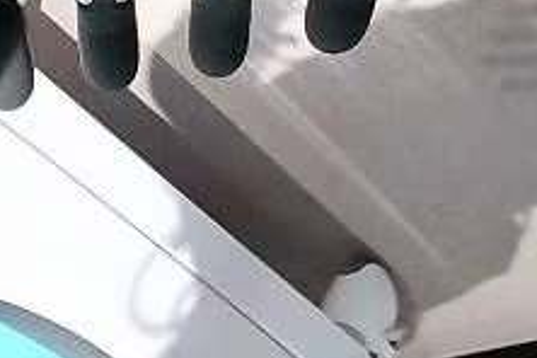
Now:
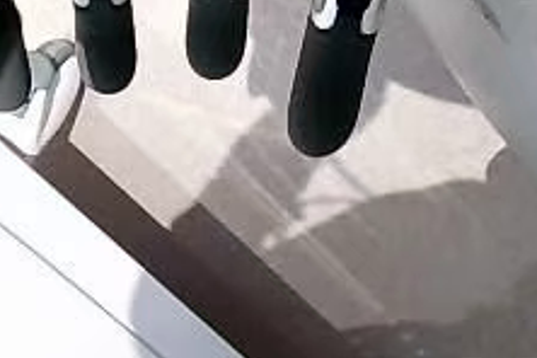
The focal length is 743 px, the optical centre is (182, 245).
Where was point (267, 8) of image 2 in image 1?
out of view
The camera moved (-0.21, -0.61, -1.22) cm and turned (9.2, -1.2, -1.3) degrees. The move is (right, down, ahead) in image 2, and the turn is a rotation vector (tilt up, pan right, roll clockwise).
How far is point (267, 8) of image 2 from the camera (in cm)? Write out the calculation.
In image 1: out of view, so can't triangulate
Depth by eye ≈ 71.5 cm
